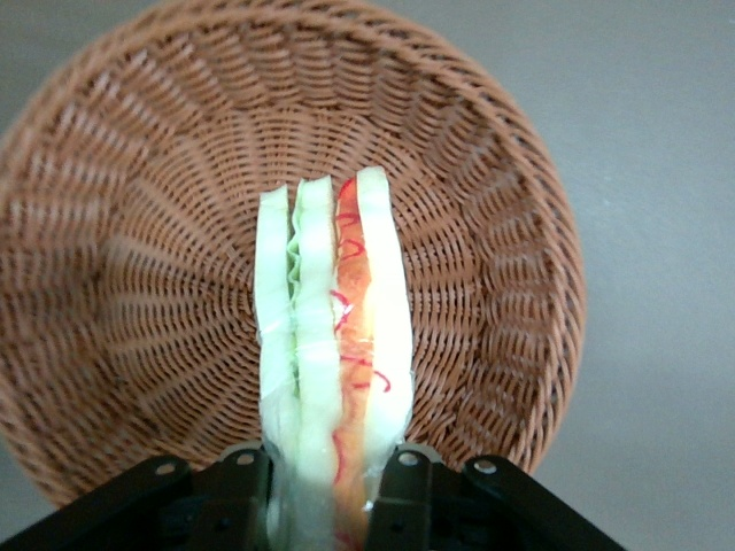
the sandwich camera distance:
12 centimeters
the spot at (609, 217) camera range:
26 centimeters
measured depth of the basket floor at (149, 287):
25 centimeters
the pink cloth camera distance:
no pink cloth visible
line length the spot at (273, 517) to the spot at (658, 78):
30 centimeters
